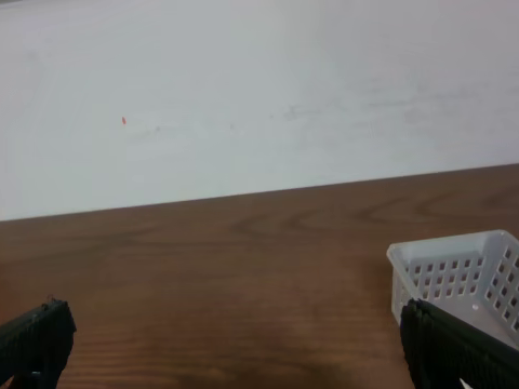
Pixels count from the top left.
Input: would 100 mm of forward travel leave the gripper short of the white basket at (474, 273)
Output: Yep
Input: Lateral offset, tool tip to the white basket? In mm, please. No need to be exact.
Output: 263 mm to the right
